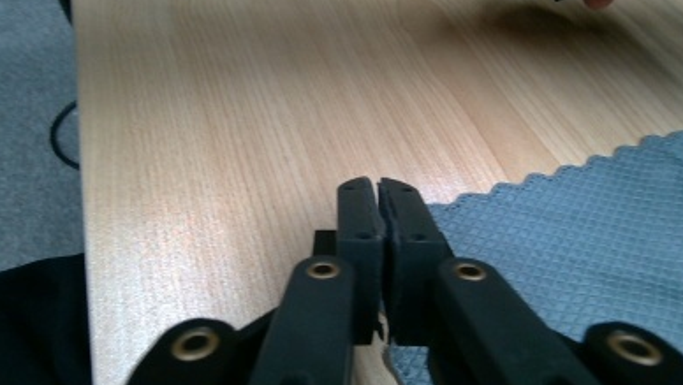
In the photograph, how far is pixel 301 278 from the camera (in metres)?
0.067

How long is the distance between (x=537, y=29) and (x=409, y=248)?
15.0cm

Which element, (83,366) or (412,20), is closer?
(83,366)

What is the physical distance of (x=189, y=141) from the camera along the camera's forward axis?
125 millimetres

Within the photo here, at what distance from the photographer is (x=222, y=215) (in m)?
0.113

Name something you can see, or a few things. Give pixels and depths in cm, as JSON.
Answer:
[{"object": "cloth", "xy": [604, 225], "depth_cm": 12.3}]

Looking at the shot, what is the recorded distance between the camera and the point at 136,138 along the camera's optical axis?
12.4 centimetres

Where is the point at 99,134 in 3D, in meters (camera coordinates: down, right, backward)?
(-0.019, -0.078, -0.123)

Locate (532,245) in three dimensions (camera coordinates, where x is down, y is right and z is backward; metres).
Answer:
(0.016, 0.059, -0.116)

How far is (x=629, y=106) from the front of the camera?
153 mm

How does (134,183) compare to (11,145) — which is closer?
(134,183)

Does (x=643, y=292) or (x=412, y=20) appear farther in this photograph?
(x=412, y=20)

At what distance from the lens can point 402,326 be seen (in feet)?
0.253

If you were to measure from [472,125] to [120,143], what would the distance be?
0.393ft

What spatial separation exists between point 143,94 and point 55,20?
117.2cm

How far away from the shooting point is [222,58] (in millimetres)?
145

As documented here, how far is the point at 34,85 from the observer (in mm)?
883

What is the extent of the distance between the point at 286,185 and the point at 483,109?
8.0cm
